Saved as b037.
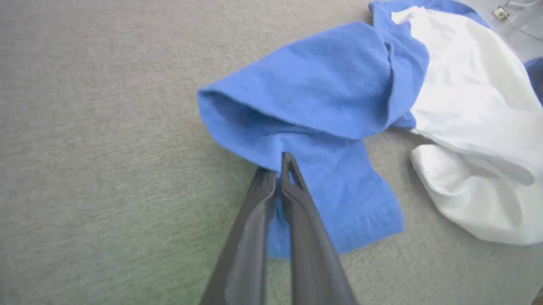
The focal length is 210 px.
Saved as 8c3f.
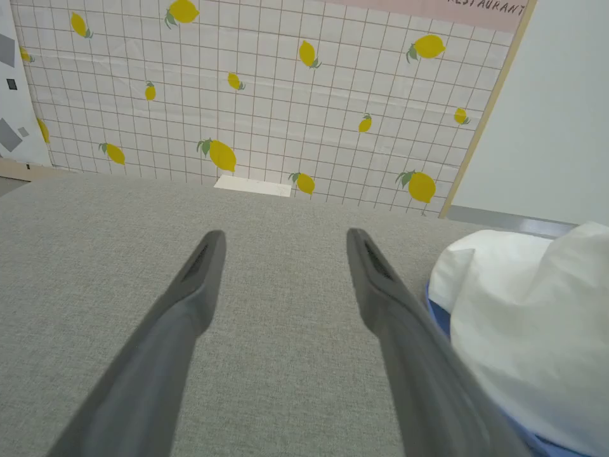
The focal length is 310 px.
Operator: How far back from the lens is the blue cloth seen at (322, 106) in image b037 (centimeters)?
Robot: 12.4 centimeters.
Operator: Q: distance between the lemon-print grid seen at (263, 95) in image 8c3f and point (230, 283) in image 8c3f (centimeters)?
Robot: 66.5 centimeters.
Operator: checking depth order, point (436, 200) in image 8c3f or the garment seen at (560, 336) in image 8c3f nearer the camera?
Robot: The garment seen at (560, 336) in image 8c3f.
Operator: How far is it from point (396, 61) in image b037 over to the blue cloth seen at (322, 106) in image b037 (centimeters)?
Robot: 7.1 centimeters.
